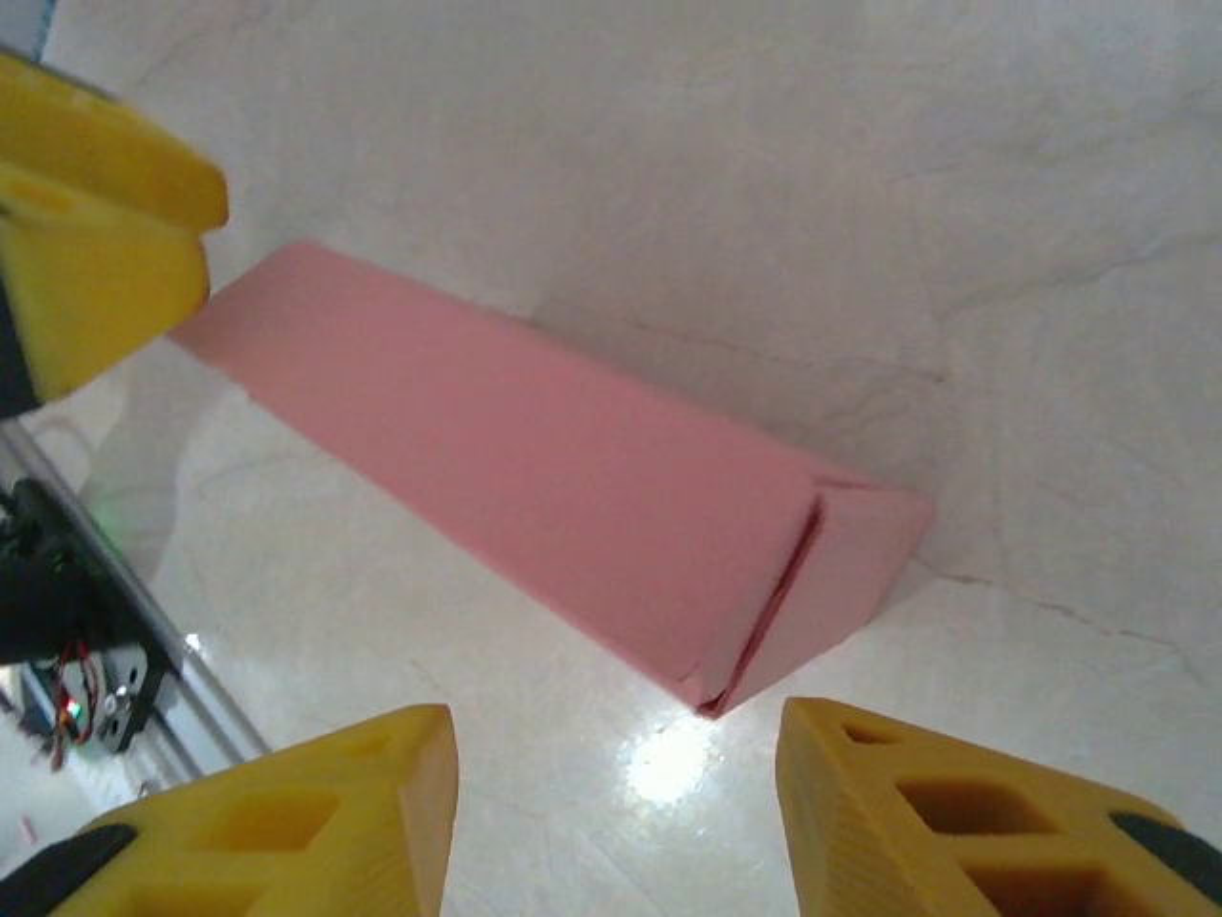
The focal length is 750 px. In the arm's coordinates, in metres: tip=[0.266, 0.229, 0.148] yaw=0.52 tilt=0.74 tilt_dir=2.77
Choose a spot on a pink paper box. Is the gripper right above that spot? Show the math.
Pink paper box: at (718, 554)
Where the gripper would land: (851, 626)
Error right in the image ~ 0.004 m
Error up in the image ~ 0.023 m
Image right, in the arm's axes = (cos(yaw), sin(yaw)) = (cos(0.52), sin(0.52)) = (0.868, 0.497)
Image up, in the arm's axes = (-sin(yaw), cos(yaw)) = (-0.497, 0.868)
Move = error right * image right + error up * image up = 0.004 * (0.868, 0.497) + 0.023 * (-0.497, 0.868) = (-0.008, 0.022) m
Target = tip + move = (0.266, 0.229) + (-0.008, 0.022) = (0.258, 0.251) m
Length of the move = sqrt((-0.008)**2 + 0.022**2) = 0.023 m
Lined up (within 0.02 m)? 0.023 >= 0.02, so no
